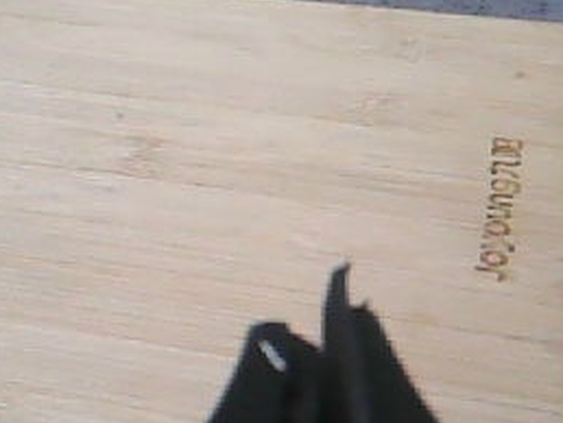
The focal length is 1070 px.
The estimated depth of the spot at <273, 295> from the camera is 31 centimeters.
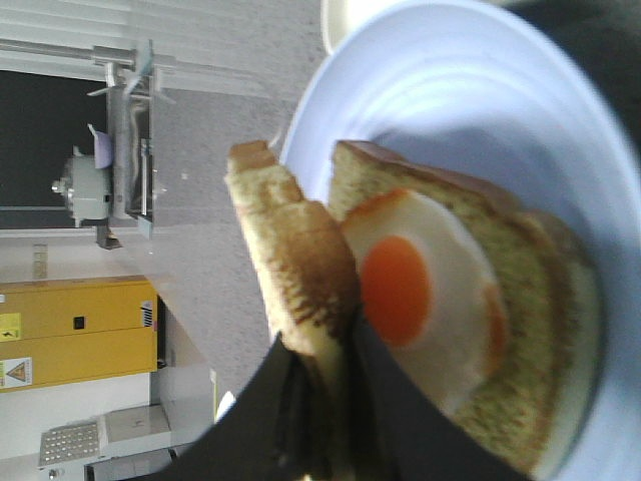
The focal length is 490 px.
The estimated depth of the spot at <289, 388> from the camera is 9 centimeters.
